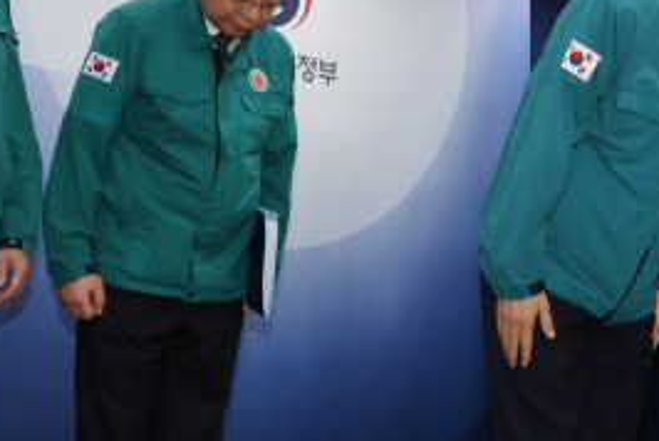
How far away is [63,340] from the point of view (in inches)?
134

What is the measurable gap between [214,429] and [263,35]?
81cm

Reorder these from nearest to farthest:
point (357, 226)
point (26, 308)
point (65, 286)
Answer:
point (65, 286), point (26, 308), point (357, 226)

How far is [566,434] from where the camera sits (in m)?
1.80

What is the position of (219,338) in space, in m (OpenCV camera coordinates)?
(-0.22, 0.23, 2.41)

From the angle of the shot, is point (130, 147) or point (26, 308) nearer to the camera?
point (130, 147)

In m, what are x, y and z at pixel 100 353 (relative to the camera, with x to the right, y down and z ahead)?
(-0.43, 0.25, 2.31)

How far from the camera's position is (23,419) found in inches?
131

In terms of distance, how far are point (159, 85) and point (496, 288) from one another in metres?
0.89

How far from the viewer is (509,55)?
4.39 m

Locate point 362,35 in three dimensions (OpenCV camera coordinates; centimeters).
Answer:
(12, -62, 400)

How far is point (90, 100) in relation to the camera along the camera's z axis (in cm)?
232

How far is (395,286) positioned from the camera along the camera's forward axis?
13.3ft

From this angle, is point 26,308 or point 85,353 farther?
point 26,308

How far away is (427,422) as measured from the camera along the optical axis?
414 cm

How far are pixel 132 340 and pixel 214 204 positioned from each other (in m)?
0.30

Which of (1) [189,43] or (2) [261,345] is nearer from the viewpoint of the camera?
(1) [189,43]

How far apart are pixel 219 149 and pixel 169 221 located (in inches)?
6.6

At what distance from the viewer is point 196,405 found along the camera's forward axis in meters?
2.40

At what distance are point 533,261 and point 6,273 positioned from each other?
1030 mm

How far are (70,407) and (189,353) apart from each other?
1140 millimetres

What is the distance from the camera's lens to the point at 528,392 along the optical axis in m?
1.79

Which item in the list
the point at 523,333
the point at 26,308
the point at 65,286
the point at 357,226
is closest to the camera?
the point at 523,333
